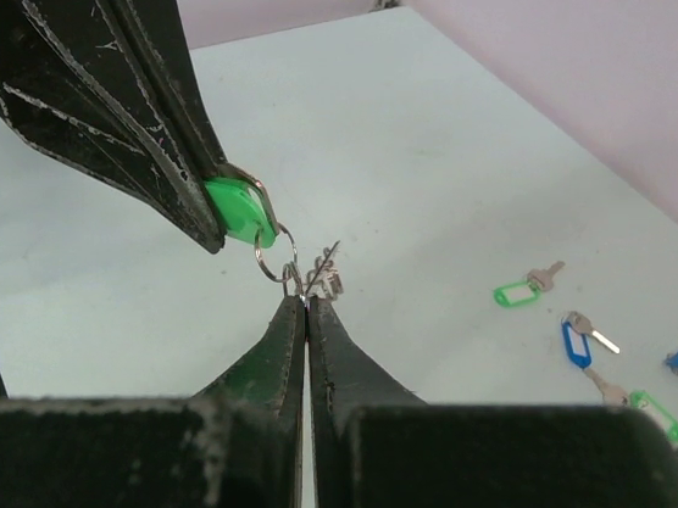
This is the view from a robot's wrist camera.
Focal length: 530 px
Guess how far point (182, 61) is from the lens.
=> I'd say 14.4 cm.
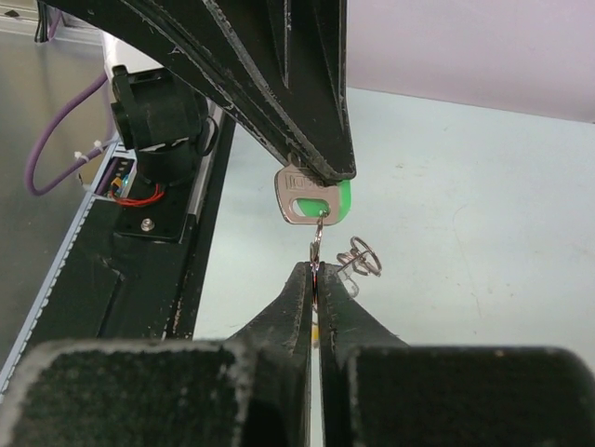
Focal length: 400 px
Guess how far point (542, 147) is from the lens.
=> I'd say 63.2 cm.
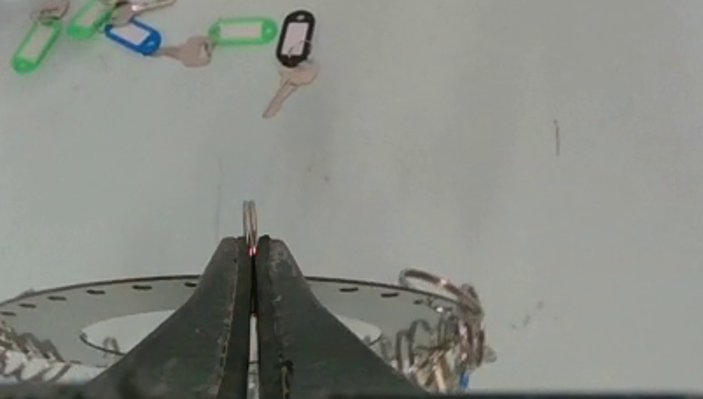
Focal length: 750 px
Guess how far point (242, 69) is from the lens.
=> I'd say 50.5 cm.
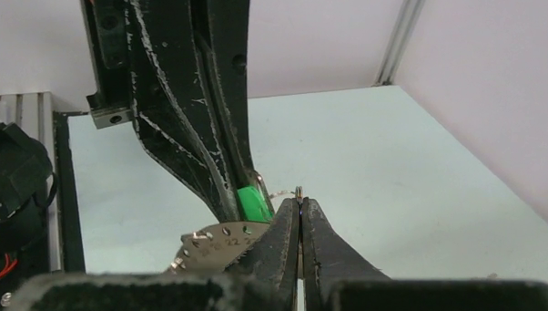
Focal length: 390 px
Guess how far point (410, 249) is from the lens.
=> I'd say 55.5 cm.
